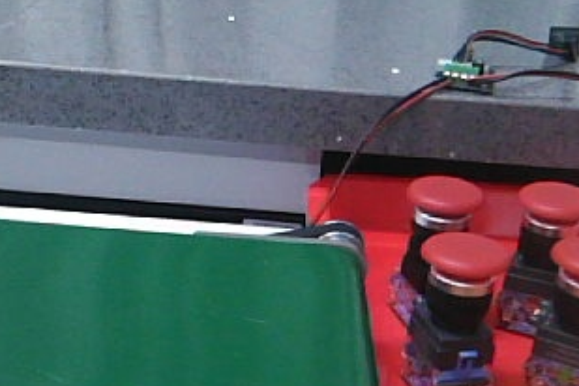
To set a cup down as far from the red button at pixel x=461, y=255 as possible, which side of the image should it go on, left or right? left
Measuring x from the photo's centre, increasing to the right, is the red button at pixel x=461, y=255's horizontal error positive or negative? positive
